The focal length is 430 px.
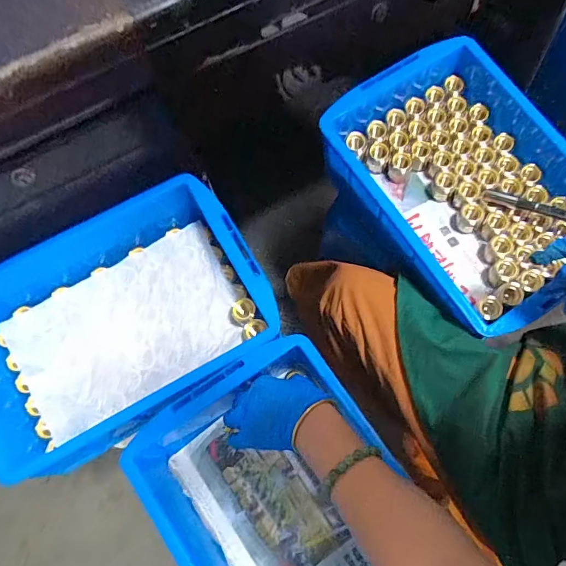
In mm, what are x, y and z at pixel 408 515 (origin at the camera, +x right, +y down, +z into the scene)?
(101, 188, 320)

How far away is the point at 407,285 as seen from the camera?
520 mm

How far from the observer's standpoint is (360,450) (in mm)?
361

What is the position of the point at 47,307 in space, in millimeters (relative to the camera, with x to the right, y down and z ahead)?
(-301, 37, 598)

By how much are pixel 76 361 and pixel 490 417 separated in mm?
503

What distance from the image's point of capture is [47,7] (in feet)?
1.188

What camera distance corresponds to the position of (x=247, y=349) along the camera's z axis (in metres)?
0.487

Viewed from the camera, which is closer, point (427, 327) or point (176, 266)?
point (427, 327)

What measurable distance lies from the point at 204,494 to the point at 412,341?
12.55 inches

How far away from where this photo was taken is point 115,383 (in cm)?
56.3

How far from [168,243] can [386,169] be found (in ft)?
1.018

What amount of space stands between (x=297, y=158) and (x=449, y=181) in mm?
235

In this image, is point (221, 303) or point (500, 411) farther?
point (221, 303)

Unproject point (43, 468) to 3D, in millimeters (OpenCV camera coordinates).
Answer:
(-260, 206, 487)

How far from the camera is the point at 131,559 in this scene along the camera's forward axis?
93.8 centimetres

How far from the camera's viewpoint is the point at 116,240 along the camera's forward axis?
25.08 inches

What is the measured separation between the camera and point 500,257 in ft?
1.724

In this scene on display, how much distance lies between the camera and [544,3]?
0.697 metres

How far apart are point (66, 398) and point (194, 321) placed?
181mm

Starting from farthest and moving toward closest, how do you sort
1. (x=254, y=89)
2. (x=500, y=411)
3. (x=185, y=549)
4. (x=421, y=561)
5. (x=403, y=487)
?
(x=254, y=89) > (x=185, y=549) > (x=500, y=411) > (x=403, y=487) > (x=421, y=561)

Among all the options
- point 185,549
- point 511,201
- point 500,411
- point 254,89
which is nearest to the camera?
point 500,411

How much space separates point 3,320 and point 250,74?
441 mm
